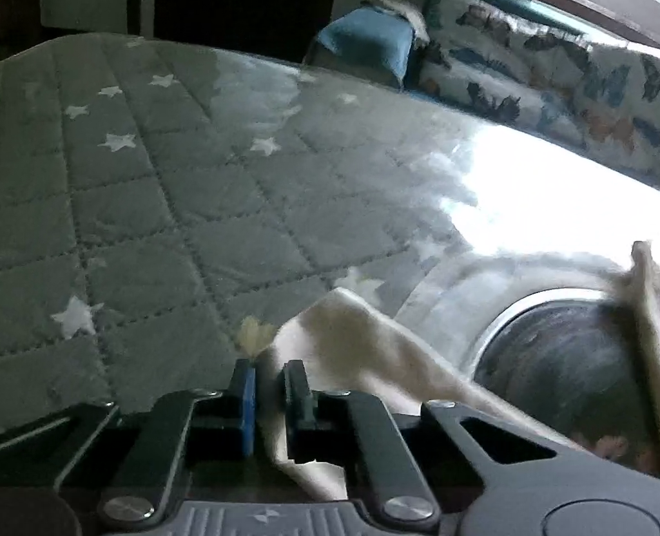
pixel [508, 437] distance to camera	8.5 cm
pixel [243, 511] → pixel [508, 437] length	5.3 cm
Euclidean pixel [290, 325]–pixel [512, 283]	14.8 cm
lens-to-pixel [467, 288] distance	25.4 cm
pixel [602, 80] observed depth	138.0 cm
